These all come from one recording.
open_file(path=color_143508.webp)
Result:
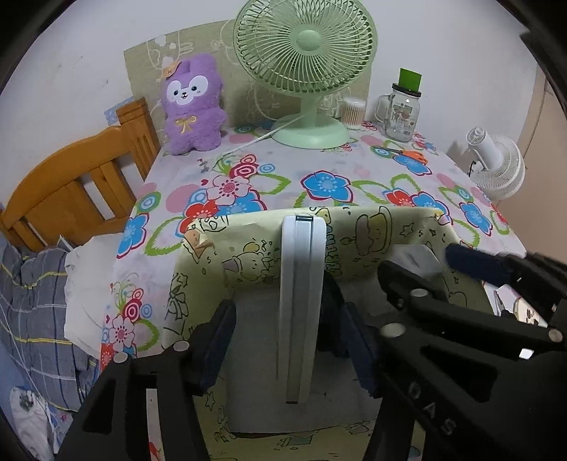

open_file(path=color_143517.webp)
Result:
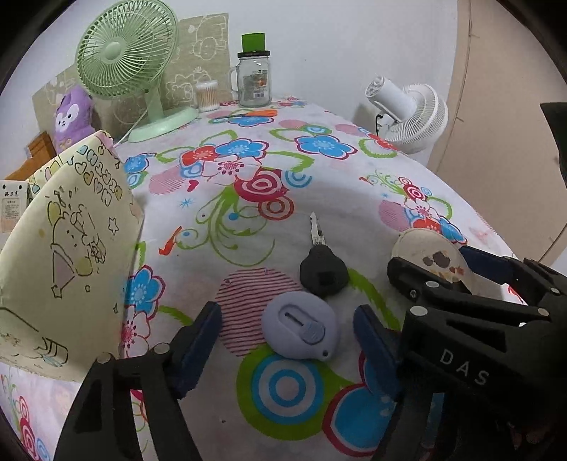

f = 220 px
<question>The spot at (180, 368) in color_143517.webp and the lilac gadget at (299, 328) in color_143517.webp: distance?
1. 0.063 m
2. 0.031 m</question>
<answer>1.</answer>
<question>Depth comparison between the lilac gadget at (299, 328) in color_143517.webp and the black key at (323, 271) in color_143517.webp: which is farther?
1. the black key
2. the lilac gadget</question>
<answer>1.</answer>
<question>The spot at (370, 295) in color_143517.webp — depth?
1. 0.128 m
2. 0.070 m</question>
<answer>1.</answer>
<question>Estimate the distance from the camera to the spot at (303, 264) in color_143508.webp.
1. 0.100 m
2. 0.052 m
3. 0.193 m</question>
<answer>1.</answer>
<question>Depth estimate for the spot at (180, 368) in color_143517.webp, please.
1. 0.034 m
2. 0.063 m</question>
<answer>2.</answer>
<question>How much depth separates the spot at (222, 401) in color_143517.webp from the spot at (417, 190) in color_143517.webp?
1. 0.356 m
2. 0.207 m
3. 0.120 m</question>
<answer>3.</answer>
